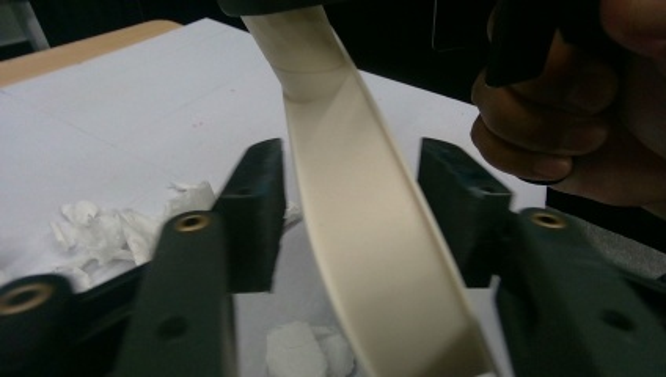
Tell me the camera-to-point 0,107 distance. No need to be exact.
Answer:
0.30 m.
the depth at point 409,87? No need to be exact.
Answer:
0.44 m.
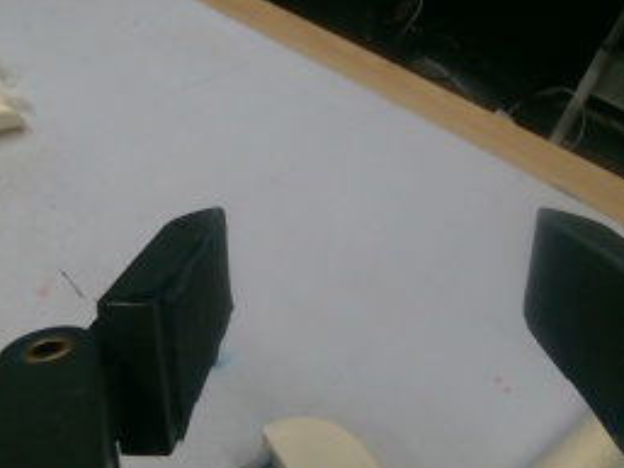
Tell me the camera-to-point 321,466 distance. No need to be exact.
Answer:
0.21 m.
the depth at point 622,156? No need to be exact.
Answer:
1.64 m.
